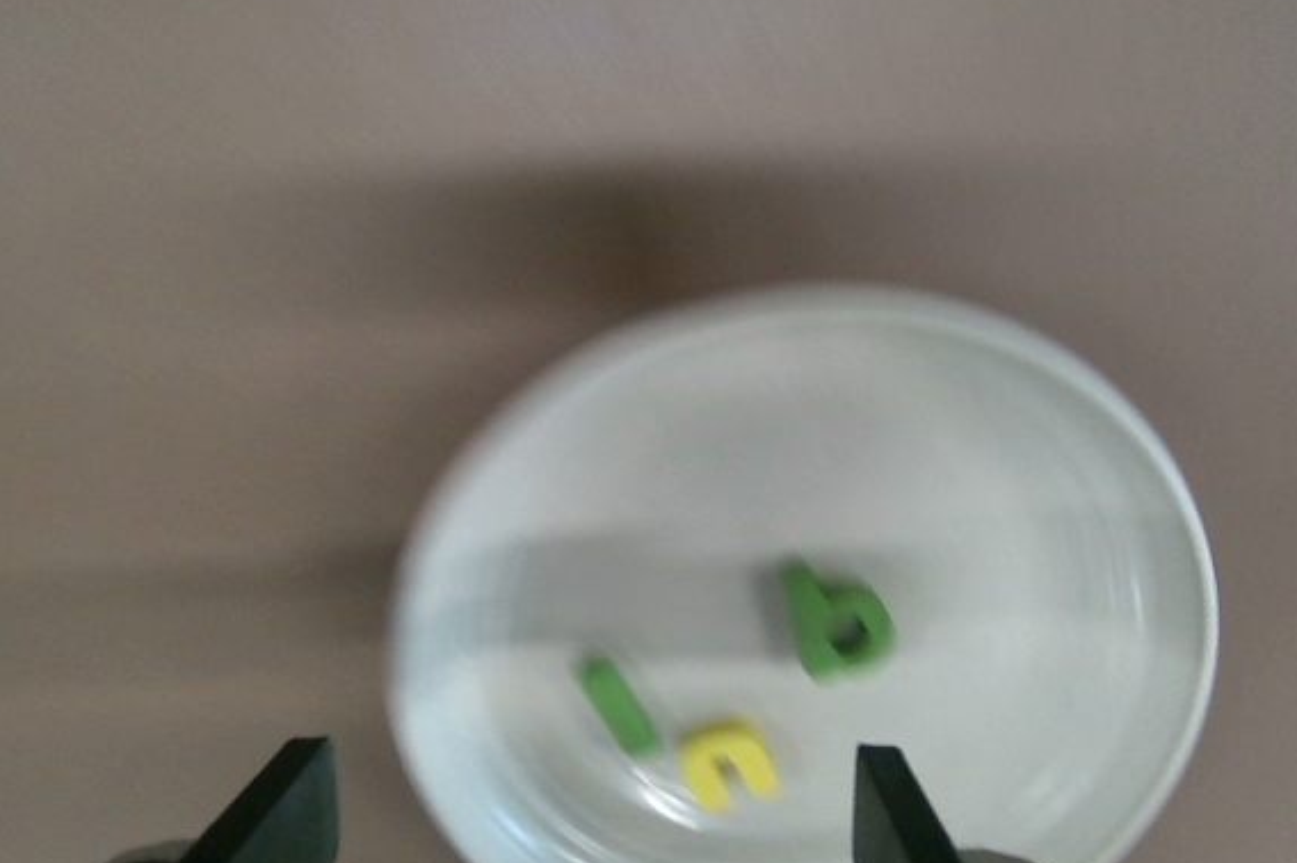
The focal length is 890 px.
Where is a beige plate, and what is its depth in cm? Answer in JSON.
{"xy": [1067, 485], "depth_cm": 21.2}
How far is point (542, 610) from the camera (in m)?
0.227
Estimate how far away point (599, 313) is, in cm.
20.7
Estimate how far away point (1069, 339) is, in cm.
20.9
